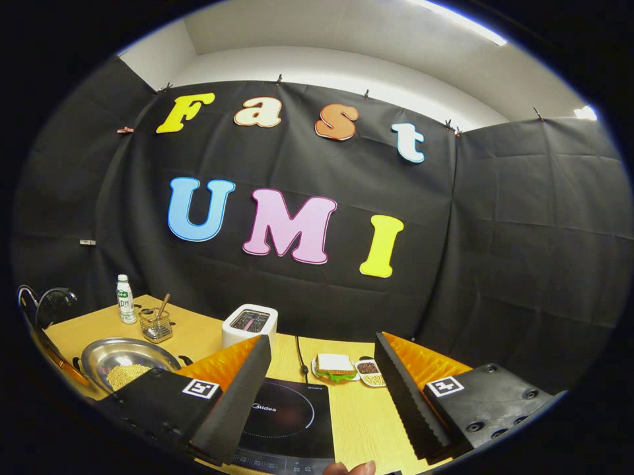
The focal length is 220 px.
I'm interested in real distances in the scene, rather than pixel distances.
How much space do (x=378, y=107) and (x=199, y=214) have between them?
119.7 centimetres

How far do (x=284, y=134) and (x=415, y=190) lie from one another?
2.426 feet

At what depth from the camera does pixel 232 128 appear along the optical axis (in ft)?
2.907

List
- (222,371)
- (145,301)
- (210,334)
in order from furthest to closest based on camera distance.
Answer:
(145,301), (210,334), (222,371)

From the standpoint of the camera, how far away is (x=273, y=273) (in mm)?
905

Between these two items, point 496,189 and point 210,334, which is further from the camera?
point 496,189

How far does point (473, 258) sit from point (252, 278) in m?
1.057

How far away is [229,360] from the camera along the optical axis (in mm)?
97

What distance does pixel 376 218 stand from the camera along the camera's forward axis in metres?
0.964

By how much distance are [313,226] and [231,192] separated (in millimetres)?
411

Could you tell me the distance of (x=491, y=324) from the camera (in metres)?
0.628

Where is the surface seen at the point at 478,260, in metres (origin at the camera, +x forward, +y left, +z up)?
(0.811, -0.780, -0.123)

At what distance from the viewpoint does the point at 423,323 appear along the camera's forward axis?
38.02 inches

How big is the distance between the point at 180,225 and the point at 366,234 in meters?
0.849

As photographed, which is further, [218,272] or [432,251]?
[432,251]

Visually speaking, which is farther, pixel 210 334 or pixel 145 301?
pixel 145 301

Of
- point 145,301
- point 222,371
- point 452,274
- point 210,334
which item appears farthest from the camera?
point 452,274

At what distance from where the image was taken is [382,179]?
97.8 cm

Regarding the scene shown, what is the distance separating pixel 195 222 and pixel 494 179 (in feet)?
4.983

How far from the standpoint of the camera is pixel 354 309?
0.938m

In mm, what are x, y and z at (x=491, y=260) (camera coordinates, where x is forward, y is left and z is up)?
(747, -813, -114)

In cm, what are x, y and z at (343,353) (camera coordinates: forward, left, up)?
(65.4, -9.2, -46.8)

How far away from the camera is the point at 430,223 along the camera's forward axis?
0.997 metres
